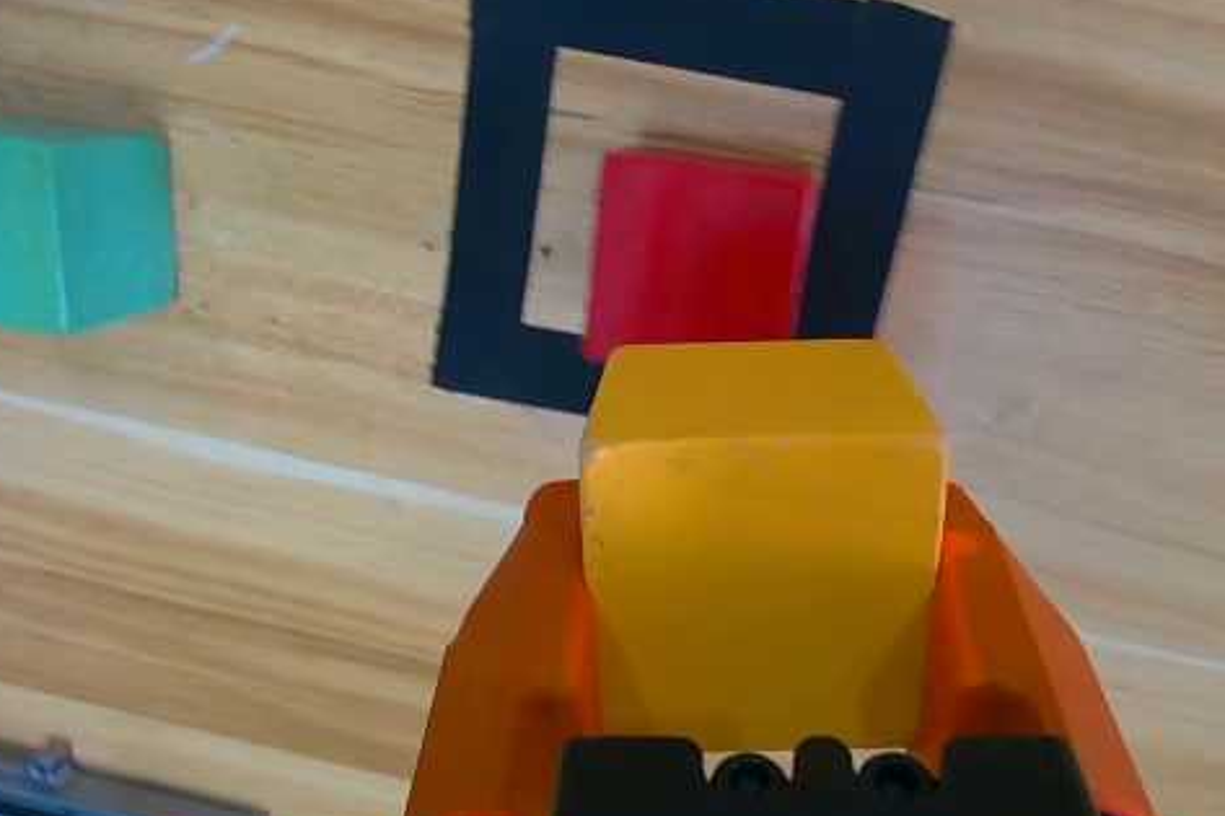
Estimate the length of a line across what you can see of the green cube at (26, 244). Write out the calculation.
Real span ≈ 4.1 cm
Opposite edges: (22, 329), (32, 127)
Apparent span = √((32 − 22)² + (329 − 127)²) = 202 px
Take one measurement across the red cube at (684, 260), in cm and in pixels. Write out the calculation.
Real span ≈ 4.2 cm
Opposite edges: (594, 252), (803, 272)
Apparent span = √((803 − 594)² + (272 − 252)²) = 210 px
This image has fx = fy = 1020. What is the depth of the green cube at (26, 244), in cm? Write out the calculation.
Depth = focal length × real span ÷ apparent span = 1020 × 4.1 ÷ 202 = 20.7 cm
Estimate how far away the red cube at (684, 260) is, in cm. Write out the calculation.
Depth = focal length × real span ÷ apparent span = 1020 × 4.2 ÷ 210 = 20.4 cm
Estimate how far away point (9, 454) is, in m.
0.270
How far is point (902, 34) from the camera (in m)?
0.212
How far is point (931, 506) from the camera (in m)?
0.115
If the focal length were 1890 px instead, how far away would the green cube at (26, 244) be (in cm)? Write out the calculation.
Depth = focal length × real span ÷ apparent span = 1890 × 4.1 ÷ 202 = 38.4 cm
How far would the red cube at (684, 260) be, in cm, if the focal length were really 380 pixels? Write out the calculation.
Depth = focal length × real span ÷ apparent span = 380 × 4.2 ÷ 210 = 7.6 cm
